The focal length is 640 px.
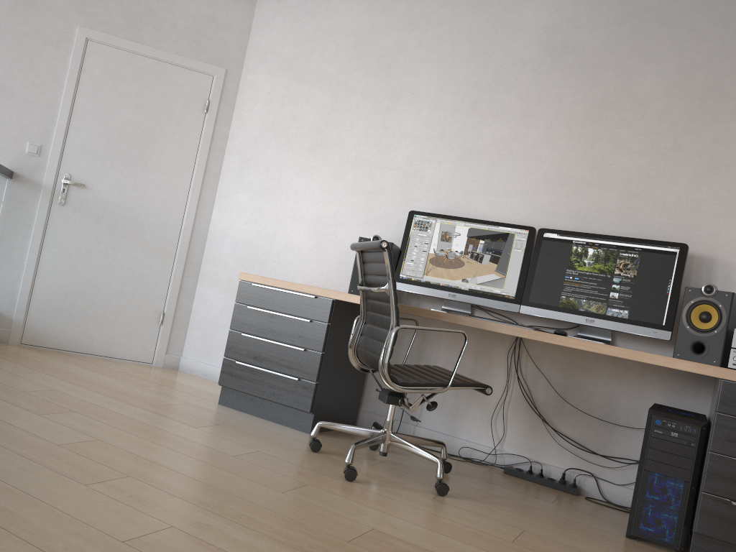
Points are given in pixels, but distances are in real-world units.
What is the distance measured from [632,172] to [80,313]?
3500 millimetres

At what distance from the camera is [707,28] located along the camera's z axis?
3177mm

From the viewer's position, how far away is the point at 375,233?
153 inches

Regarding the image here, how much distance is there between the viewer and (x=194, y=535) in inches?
69.7

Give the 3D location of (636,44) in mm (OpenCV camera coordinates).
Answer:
(1399, -1205, 3322)

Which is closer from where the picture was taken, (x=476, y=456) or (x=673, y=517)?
(x=673, y=517)

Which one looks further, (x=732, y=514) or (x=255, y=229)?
(x=255, y=229)

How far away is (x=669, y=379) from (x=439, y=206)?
1517mm

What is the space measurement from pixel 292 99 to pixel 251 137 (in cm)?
39

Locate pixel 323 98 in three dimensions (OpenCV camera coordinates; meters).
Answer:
(-0.29, -1.16, 4.18)

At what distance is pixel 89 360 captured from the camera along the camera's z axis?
4.12 m

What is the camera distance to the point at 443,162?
3.74 metres

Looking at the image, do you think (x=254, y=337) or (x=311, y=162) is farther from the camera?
(x=311, y=162)

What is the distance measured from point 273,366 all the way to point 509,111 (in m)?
1.93

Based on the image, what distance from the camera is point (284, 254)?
416cm

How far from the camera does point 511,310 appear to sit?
130 inches

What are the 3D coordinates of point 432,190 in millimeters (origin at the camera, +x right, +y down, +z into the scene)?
(378, -505, 3744)

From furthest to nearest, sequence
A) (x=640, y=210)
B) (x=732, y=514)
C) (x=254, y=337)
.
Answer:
(x=254, y=337)
(x=640, y=210)
(x=732, y=514)

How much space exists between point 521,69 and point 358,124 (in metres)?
1.05

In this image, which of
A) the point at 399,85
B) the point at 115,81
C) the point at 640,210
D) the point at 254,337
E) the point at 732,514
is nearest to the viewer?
the point at 732,514

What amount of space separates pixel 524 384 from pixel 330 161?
1838 millimetres

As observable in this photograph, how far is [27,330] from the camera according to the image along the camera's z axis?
4.15m

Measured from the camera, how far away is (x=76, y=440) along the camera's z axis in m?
2.40
